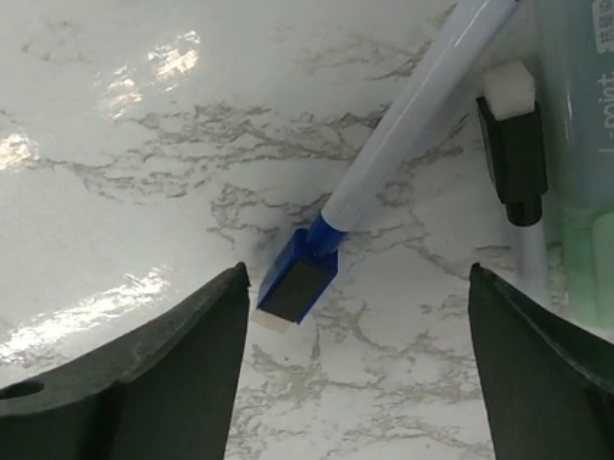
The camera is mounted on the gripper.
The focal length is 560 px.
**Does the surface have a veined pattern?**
Yes, the surface has a veined pattern.

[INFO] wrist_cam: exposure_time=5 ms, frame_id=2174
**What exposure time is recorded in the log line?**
5 ms

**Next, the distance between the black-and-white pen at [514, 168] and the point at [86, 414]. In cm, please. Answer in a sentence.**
The distance is about 9.7 cm.

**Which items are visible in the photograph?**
The photograph shows a blue-and-white marker, a black-and-white marker, a translucent pale green and bluish object, and two dark gripper fingers on a marbled surface.

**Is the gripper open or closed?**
The gripper is open.

